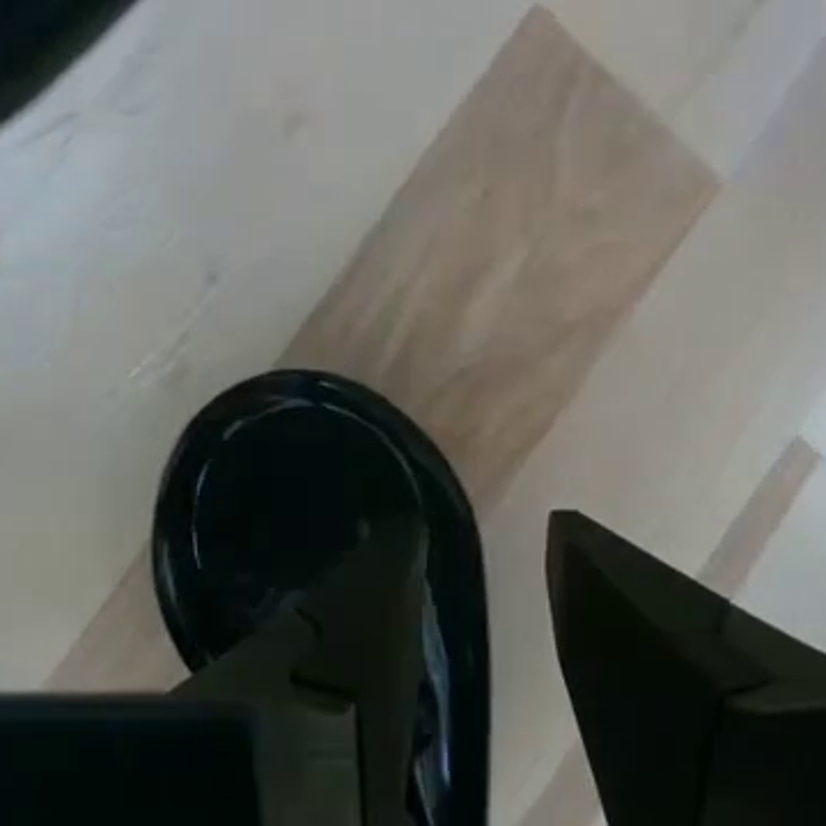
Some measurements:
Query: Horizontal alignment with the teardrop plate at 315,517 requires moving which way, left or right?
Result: Left
